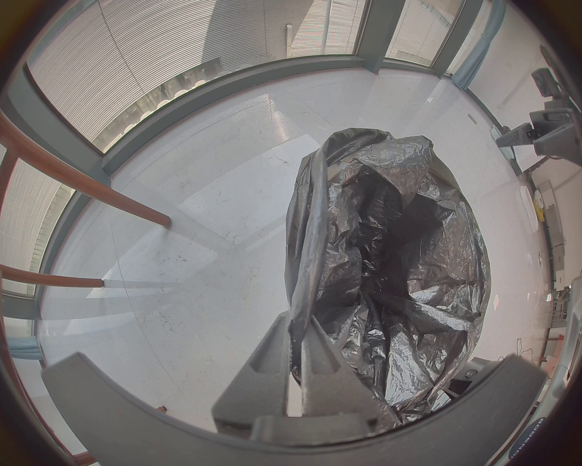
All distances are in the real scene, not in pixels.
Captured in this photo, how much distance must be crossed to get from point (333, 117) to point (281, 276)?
0.58m

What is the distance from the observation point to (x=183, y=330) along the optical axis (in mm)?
288

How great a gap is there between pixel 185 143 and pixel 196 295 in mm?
493

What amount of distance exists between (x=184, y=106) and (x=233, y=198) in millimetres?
454

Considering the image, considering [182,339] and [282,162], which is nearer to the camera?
[182,339]

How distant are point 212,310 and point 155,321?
0.17 meters

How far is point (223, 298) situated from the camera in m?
0.32

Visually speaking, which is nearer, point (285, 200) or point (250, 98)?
point (285, 200)

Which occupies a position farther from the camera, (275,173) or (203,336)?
(275,173)

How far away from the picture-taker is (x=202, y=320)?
0.980 ft

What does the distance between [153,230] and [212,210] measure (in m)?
0.19

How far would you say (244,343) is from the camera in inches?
11.43

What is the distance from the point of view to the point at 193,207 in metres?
0.37

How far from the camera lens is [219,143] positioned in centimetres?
43.8

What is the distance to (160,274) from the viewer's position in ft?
1.05

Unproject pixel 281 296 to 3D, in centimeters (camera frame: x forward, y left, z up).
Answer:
(32.5, 1.9, -13.4)

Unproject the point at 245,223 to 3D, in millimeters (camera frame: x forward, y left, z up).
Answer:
(367, 107, 24)

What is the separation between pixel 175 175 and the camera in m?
0.40

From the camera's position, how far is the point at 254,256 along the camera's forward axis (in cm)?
34.5

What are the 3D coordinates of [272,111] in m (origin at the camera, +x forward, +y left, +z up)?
(0.492, 0.069, 0.450)

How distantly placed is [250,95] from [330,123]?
0.36 metres
